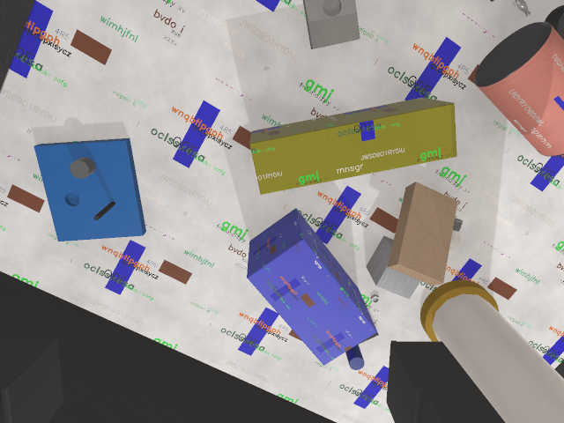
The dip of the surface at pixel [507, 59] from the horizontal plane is 90°.
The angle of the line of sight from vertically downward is 19°.
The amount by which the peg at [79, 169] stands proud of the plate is 17 mm.
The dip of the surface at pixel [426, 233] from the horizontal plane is 37°.
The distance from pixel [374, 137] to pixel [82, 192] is 302 mm.
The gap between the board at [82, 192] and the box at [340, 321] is 116 mm.
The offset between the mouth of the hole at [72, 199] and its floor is 6 mm.
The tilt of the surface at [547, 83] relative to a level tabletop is 11°.
